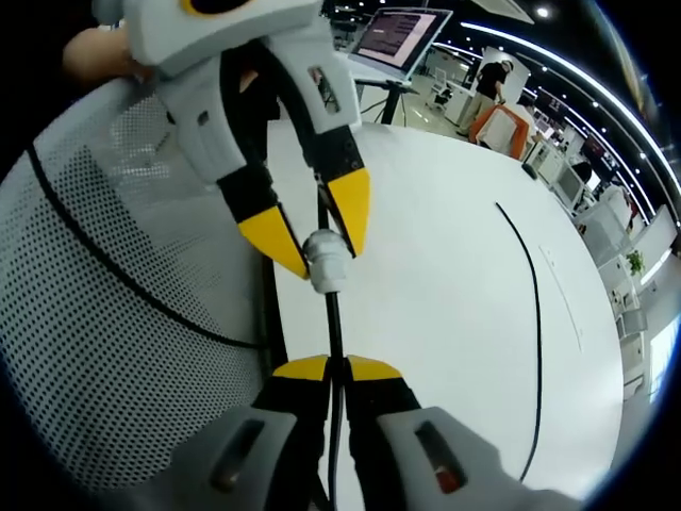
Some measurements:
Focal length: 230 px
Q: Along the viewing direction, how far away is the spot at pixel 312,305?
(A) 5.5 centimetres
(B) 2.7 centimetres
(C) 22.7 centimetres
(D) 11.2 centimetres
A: (C)
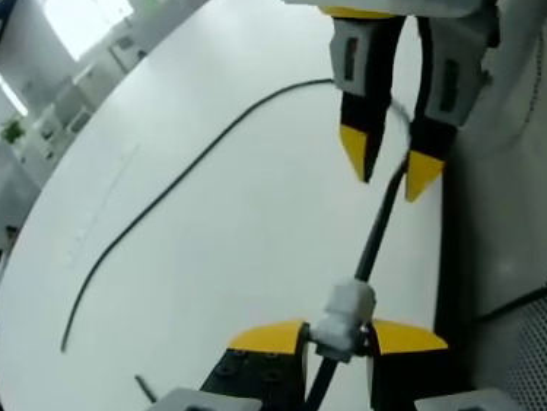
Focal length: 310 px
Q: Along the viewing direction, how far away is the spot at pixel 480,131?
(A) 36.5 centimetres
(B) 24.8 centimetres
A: (B)
